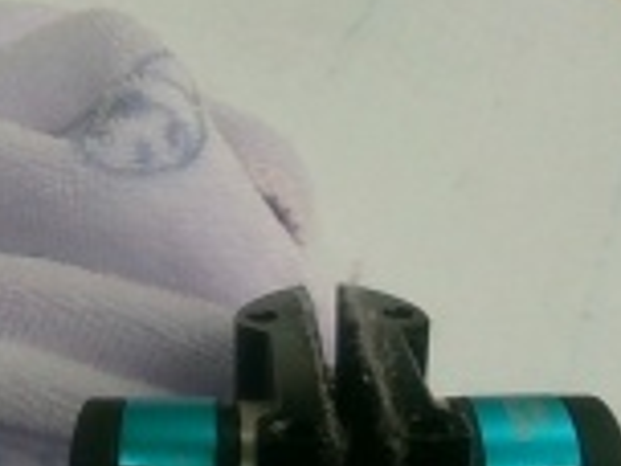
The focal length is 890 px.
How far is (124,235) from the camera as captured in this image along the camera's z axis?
0.416 ft

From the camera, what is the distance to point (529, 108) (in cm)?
21.7

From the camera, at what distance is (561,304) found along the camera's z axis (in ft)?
0.617

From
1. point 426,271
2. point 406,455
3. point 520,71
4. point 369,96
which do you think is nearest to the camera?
point 406,455

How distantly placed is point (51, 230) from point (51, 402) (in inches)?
1.19

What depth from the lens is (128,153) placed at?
0.419 ft

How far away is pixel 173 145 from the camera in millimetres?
131

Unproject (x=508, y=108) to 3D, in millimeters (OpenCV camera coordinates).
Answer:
(45, -28, 215)

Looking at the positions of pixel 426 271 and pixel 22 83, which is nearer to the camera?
pixel 22 83

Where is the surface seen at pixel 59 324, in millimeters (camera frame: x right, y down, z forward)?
(-33, 12, 115)

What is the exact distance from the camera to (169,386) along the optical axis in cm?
11.9

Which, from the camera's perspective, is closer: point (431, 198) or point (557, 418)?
point (557, 418)

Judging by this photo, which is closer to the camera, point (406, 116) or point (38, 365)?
point (38, 365)

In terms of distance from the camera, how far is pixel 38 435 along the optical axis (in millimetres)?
109

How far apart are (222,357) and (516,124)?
118 mm

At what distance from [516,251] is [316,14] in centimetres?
7.1

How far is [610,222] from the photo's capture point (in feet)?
0.676

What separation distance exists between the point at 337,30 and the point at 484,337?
0.261ft

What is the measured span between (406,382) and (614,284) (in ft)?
0.404

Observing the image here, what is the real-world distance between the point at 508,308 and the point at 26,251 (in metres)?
0.099

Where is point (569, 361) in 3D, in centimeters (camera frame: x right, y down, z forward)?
(5.1, 2.6, 18.1)

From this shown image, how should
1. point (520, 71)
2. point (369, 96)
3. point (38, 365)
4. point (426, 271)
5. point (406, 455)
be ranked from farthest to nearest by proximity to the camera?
point (520, 71), point (369, 96), point (426, 271), point (38, 365), point (406, 455)

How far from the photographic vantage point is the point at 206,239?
129mm
